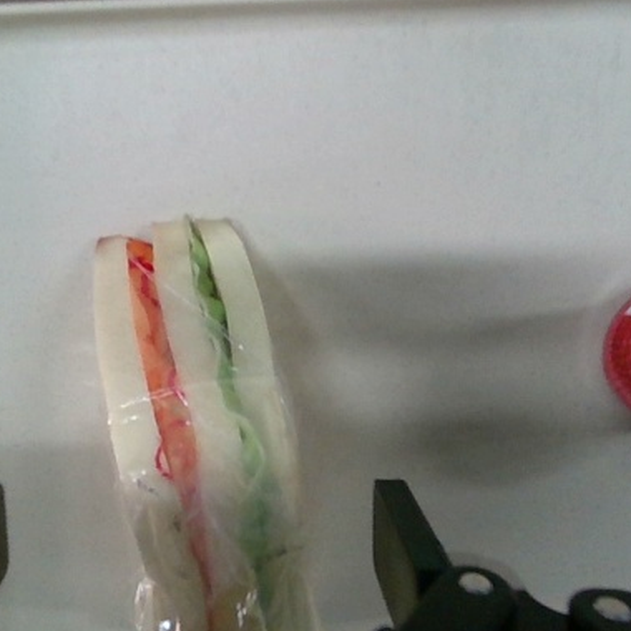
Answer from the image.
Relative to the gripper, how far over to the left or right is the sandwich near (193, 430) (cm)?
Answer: Right 0.2 cm.
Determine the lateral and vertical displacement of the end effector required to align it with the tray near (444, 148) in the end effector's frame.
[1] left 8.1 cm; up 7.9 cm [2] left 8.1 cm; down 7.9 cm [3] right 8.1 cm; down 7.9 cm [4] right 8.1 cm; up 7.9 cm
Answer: 4
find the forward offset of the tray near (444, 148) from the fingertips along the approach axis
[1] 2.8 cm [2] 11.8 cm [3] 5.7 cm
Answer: 3
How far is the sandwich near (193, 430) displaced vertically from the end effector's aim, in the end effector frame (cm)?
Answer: Up 0.7 cm.
